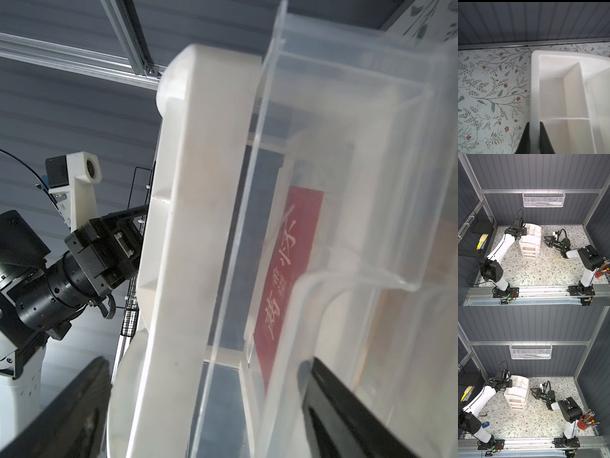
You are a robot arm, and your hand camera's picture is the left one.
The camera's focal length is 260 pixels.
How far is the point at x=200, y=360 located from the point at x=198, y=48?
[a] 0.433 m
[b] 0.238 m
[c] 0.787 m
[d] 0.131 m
[d] 0.131 m
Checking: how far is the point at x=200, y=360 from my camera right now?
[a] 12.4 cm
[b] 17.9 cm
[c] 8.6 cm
[a] 12.4 cm
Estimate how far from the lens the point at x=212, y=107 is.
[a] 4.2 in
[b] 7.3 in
[a] 4.2 in
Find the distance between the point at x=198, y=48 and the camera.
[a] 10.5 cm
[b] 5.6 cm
[a] 10.5 cm
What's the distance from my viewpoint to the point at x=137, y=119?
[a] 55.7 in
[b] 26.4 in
[b] 26.4 in
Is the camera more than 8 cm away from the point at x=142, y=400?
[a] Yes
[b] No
[a] Yes
